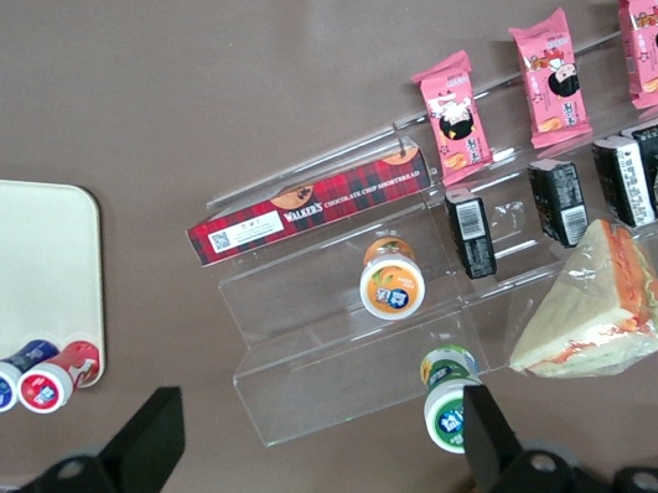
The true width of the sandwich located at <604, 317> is 9.4 centimeters.
